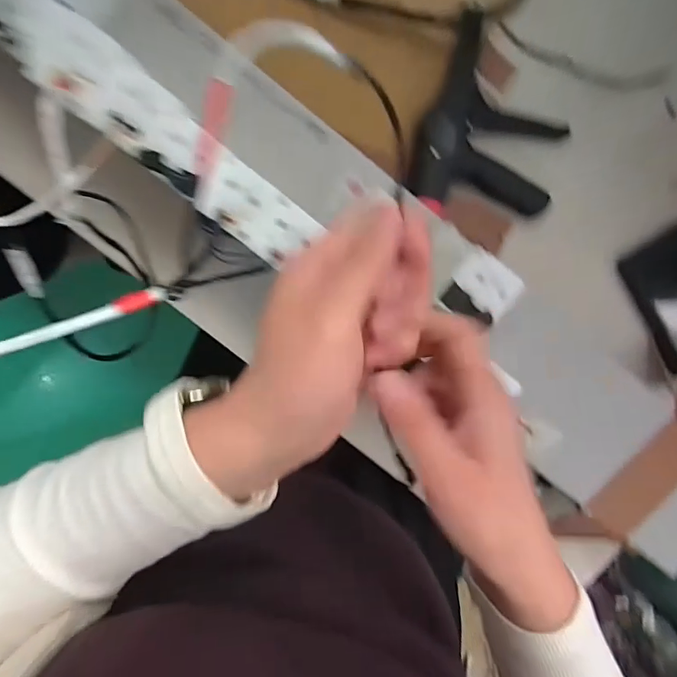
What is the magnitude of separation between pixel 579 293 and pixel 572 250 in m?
0.041

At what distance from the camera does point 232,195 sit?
30.9cm

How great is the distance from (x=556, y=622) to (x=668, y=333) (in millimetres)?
330

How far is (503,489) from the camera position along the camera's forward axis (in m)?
0.214

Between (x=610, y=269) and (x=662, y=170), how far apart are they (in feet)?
0.341

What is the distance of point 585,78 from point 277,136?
0.950 feet

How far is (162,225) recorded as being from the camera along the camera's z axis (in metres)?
0.343

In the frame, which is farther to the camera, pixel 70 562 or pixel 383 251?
pixel 70 562

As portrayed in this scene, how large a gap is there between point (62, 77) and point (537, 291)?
41.8 centimetres

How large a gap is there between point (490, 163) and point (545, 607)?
1.126 ft

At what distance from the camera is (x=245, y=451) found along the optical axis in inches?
7.36

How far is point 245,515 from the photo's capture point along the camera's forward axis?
216 mm

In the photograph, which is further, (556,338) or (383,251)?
(556,338)

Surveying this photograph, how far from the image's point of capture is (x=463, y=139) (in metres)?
0.390

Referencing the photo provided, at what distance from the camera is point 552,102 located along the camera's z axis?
1.350ft

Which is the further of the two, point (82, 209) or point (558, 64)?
point (558, 64)

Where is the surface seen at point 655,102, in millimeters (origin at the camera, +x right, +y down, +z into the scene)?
(295, -219, 413)

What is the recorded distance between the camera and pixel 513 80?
16.19 inches

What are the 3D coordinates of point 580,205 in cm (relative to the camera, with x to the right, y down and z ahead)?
(22.8, -12.6, 42.1)

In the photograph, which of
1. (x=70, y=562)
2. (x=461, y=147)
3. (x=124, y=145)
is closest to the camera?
(x=70, y=562)

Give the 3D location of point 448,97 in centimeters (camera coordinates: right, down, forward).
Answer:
(9.7, -21.4, 39.5)

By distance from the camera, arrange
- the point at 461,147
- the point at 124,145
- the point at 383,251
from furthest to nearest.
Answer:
1. the point at 461,147
2. the point at 124,145
3. the point at 383,251

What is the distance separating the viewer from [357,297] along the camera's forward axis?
18.2 centimetres
